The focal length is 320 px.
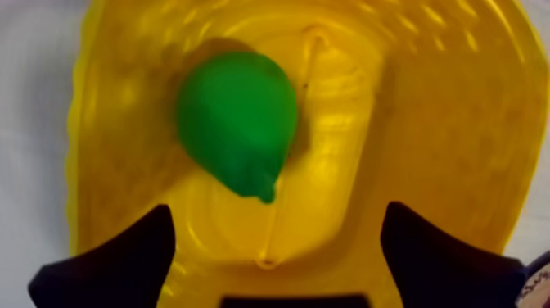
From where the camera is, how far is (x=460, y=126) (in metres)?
0.155

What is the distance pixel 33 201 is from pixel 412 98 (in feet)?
0.985

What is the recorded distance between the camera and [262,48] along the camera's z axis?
0.179 metres

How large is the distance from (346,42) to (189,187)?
137mm

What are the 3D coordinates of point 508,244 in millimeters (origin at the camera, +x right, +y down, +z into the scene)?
(238, 90, 247)

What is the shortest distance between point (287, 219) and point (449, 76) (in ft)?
0.467

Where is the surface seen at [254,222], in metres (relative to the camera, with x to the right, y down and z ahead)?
(-0.013, 0.046, 0.217)

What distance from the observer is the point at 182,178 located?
0.197m

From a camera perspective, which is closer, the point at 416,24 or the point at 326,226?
the point at 416,24

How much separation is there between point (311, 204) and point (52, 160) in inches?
7.80

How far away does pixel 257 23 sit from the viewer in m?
0.172

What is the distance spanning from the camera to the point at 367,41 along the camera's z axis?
184mm

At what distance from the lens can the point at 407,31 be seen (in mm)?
167

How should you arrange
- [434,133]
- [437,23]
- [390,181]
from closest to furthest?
[437,23]
[434,133]
[390,181]

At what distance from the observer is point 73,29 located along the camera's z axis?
17.8 centimetres

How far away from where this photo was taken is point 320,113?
0.199m

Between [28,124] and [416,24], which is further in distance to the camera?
[28,124]

